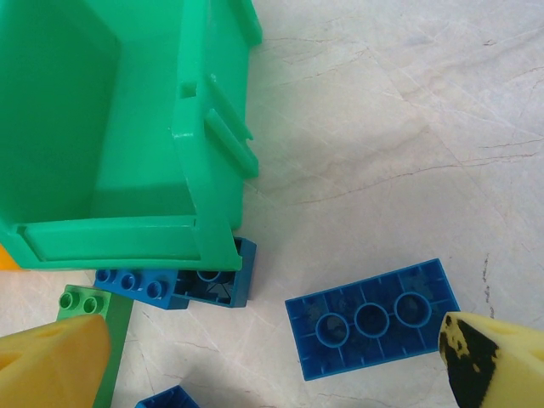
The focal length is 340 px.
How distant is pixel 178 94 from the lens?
0.117 meters

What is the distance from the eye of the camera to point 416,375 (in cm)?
14.0

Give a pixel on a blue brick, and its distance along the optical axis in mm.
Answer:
(374,319), 133 mm

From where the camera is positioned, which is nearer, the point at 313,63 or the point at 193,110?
the point at 193,110

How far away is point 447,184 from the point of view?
0.158 meters

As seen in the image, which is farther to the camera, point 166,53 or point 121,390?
point 166,53

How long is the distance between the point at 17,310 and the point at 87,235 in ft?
0.347

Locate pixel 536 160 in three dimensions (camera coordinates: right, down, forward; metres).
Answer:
(0.122, -0.020, 0.150)

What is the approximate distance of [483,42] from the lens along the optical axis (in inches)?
6.77

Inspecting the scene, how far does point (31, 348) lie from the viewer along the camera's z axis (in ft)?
0.231

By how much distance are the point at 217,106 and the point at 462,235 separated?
121 mm

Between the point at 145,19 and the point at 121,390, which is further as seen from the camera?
the point at 145,19

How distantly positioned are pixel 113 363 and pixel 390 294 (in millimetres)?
146

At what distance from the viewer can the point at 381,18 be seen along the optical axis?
7.61 inches

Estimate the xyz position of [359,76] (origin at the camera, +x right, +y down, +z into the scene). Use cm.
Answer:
(5.1, -7.3, 18.7)

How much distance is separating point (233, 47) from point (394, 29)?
93 mm

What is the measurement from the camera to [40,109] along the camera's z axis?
177mm

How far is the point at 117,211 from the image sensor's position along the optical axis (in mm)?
204
